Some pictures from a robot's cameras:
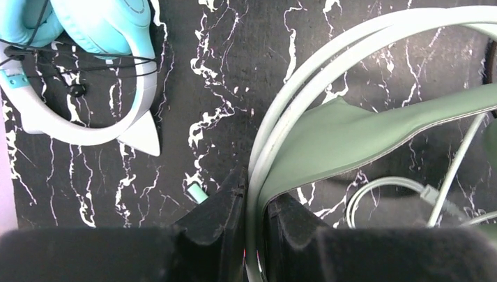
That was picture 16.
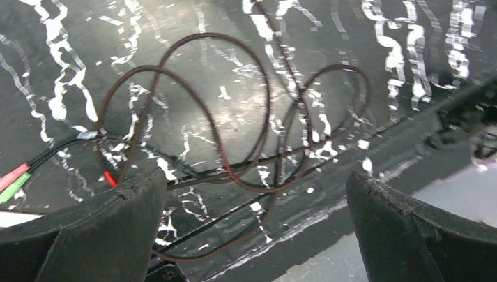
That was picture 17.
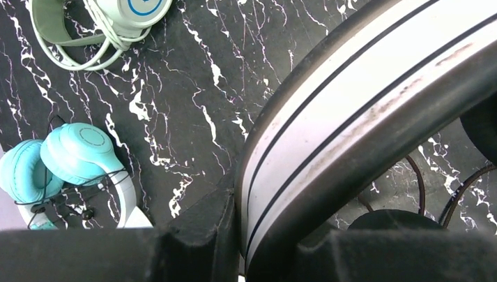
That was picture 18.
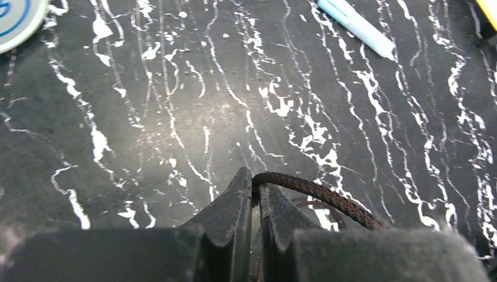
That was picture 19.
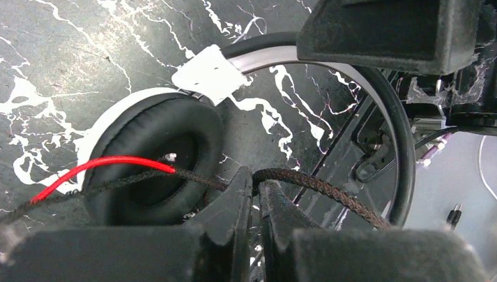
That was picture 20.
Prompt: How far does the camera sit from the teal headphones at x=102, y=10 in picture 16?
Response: 252mm.

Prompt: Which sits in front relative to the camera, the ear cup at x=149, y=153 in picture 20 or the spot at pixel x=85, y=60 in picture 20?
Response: The ear cup at x=149, y=153 in picture 20 is closest.

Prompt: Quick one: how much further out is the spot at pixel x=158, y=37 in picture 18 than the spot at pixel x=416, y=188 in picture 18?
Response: My estimate is 76mm.

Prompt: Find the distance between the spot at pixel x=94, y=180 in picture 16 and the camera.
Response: That's 369mm.

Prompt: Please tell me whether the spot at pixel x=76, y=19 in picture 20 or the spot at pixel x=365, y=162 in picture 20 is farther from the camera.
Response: It's the spot at pixel x=365, y=162 in picture 20.

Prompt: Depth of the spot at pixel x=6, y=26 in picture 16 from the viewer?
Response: Its depth is about 276mm.

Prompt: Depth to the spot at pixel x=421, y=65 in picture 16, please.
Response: About 271mm.

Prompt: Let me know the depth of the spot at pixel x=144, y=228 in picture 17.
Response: That's 123mm.

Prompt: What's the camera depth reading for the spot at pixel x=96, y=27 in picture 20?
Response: Approximately 231mm.

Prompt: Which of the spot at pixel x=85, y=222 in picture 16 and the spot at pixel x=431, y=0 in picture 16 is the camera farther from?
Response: The farther one is the spot at pixel x=85, y=222 in picture 16.

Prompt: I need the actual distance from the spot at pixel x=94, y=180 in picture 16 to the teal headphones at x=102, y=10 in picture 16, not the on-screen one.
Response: Roughly 205mm in a straight line.

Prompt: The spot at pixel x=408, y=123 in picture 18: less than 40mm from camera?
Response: No.

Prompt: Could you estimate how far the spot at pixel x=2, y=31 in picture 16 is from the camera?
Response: Its depth is about 279mm.

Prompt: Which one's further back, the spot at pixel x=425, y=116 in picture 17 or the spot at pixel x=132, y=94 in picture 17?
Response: My answer is the spot at pixel x=425, y=116 in picture 17.

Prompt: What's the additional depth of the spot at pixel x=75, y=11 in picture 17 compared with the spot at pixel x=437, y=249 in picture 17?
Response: 204mm farther.

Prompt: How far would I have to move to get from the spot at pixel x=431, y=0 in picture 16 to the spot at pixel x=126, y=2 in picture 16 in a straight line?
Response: Around 270mm, point to point.

